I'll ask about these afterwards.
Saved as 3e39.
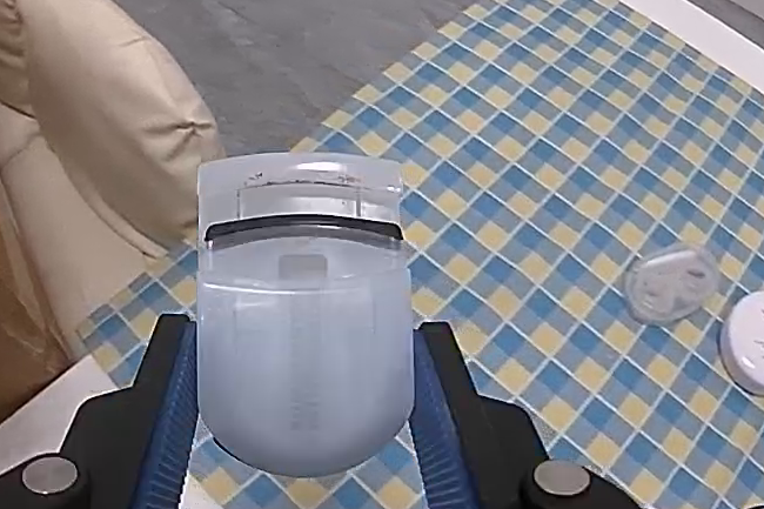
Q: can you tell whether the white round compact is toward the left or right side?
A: Right.
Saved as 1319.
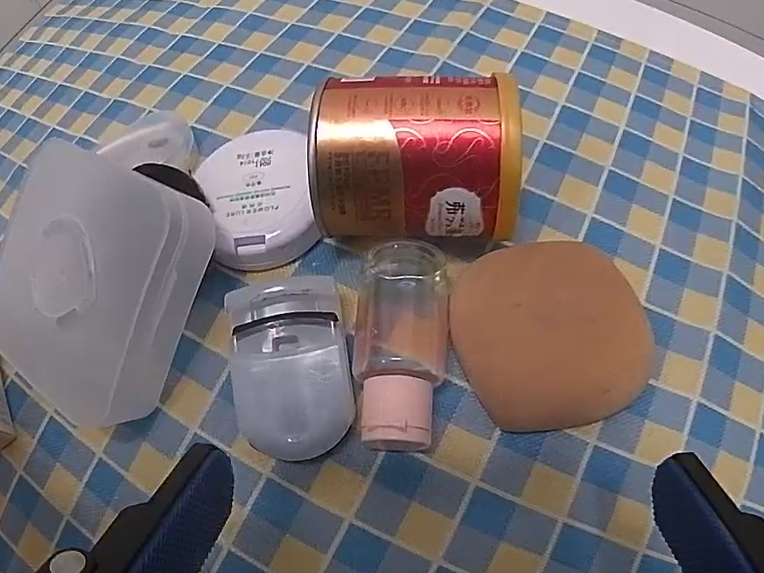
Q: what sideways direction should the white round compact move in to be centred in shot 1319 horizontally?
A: Right.
